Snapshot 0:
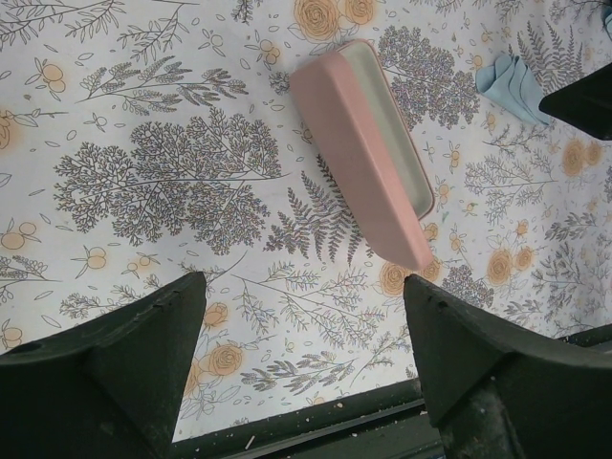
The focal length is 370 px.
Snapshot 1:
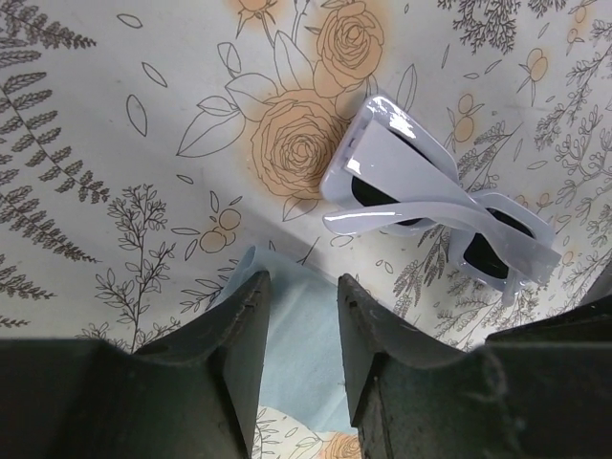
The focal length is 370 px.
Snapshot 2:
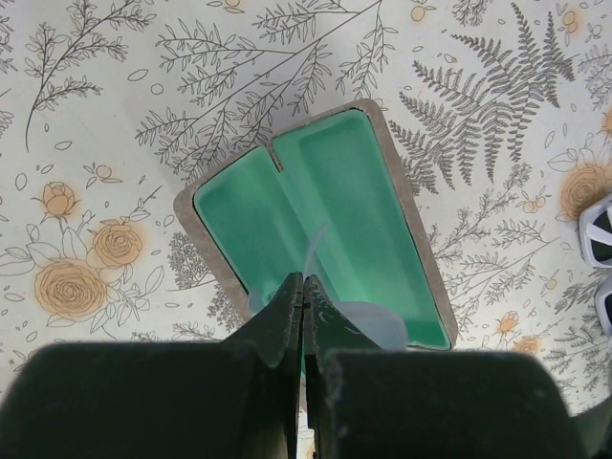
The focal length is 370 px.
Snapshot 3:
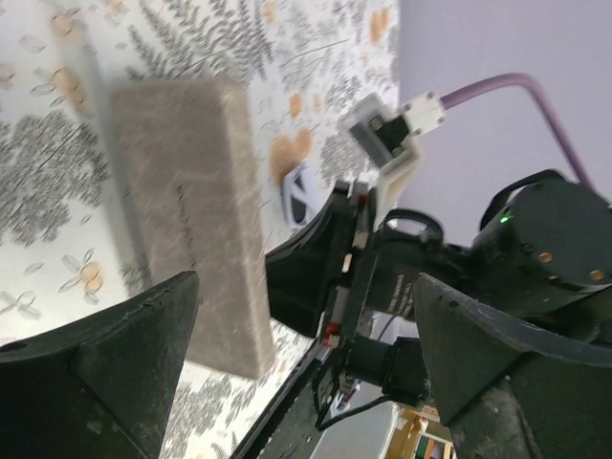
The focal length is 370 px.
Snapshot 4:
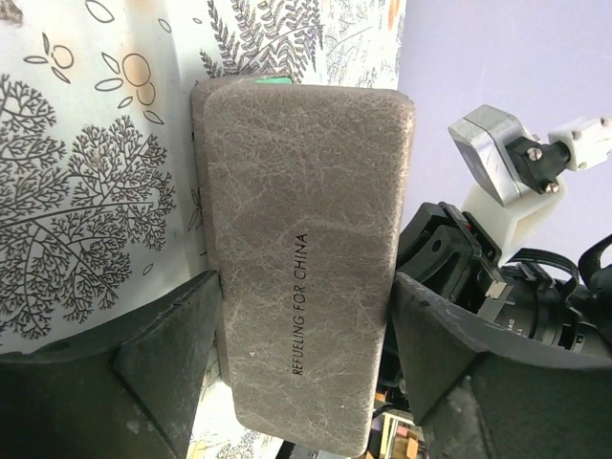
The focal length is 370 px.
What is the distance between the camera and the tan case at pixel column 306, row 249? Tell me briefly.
Depth: 5.2 inches.
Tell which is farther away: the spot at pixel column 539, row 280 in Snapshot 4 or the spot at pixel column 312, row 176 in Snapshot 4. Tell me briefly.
The more distant is the spot at pixel column 539, row 280 in Snapshot 4.
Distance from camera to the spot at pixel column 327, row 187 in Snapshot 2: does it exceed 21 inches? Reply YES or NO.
NO.
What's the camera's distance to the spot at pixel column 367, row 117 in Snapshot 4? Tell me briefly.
It's 4.3 inches away.
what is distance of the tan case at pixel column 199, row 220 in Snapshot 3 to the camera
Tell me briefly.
Somewhere near 7.1 inches.
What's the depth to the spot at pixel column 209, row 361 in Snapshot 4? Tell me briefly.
Estimated at 7.5 inches.
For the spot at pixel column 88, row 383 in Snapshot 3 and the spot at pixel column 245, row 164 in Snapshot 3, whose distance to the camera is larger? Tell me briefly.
I'd go with the spot at pixel column 245, row 164 in Snapshot 3.
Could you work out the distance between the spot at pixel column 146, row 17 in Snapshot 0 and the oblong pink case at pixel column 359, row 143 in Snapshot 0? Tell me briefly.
Best guess: 6.4 inches.
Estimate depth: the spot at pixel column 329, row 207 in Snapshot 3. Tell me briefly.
The depth is 8.6 inches.
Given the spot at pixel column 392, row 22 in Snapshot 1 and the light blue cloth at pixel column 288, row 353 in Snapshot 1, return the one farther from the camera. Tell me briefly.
Probably the light blue cloth at pixel column 288, row 353 in Snapshot 1.
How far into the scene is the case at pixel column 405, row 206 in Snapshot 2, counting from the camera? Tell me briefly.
7.6 inches, roughly.
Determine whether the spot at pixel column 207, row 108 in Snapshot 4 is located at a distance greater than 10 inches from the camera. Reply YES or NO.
NO.
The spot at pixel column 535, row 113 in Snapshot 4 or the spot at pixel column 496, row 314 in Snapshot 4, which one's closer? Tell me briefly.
The spot at pixel column 496, row 314 in Snapshot 4, I think.
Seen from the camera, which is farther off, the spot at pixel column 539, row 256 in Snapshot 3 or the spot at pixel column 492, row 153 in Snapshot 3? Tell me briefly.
the spot at pixel column 492, row 153 in Snapshot 3
